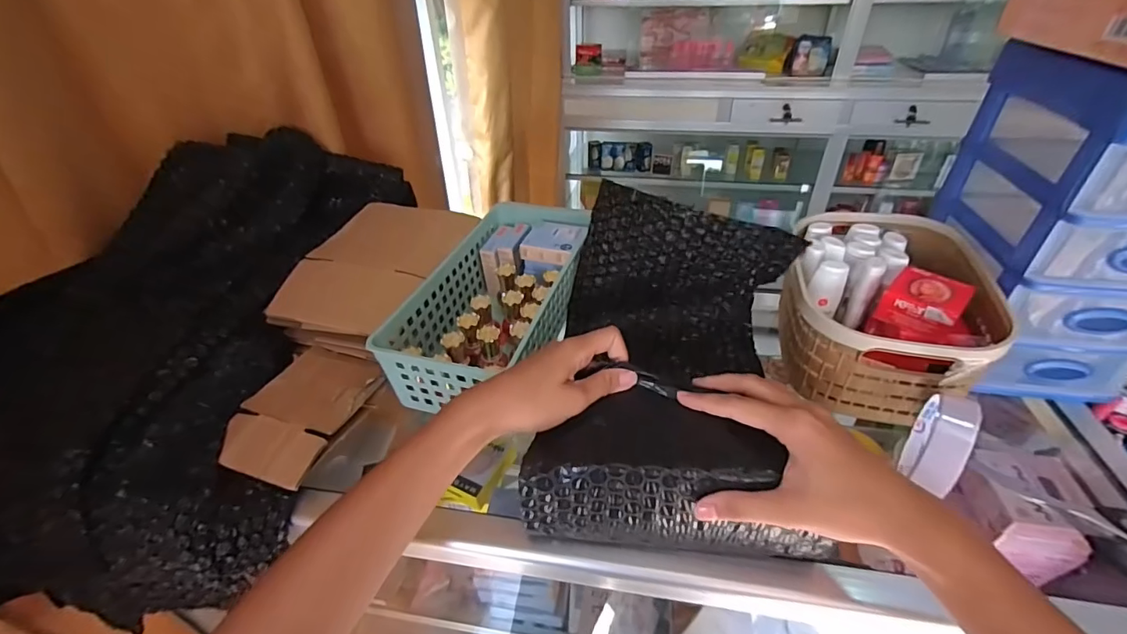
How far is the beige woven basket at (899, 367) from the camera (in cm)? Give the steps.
Edges: (778, 324), (1015, 324)
Physical span ≈ 23.0 cm
Span in the image = 1015 - 778 = 237 px
Focal length ≈ 480 px
Distance from the camera = focal length * physical span / span in the image = 480 * 23.0 / 237 = 46.6 cm
